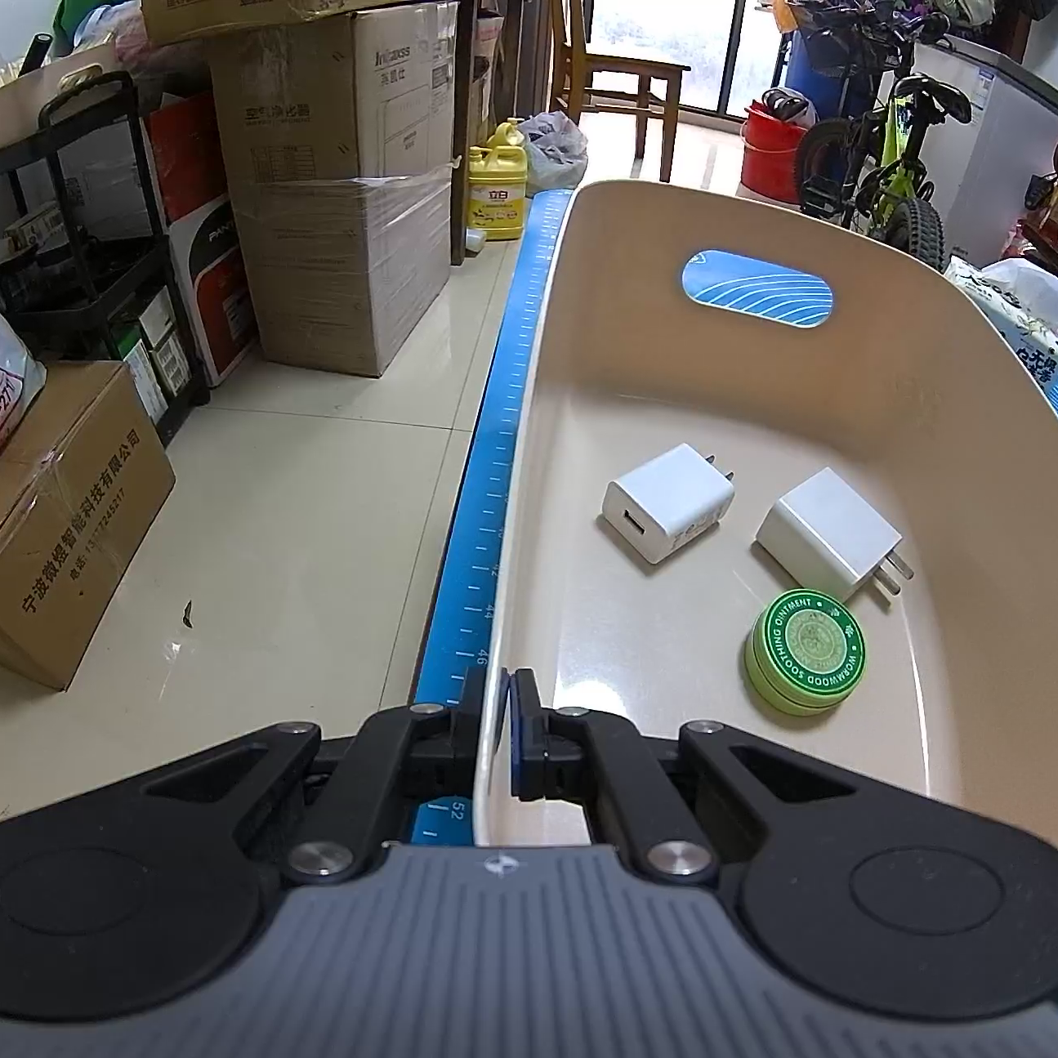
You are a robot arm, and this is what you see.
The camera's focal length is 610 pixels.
To sit at the horizontal centre of the frame, the glossy beige bin at (1007, 687) should move left.
Moving the white charger at (676, 496) over to the glossy beige bin at (1007, 687) requires a horizontal shift in the frame to the right.
the on-screen vertical direction for getting the white charger at (676, 496) to the glossy beige bin at (1007, 687) is down
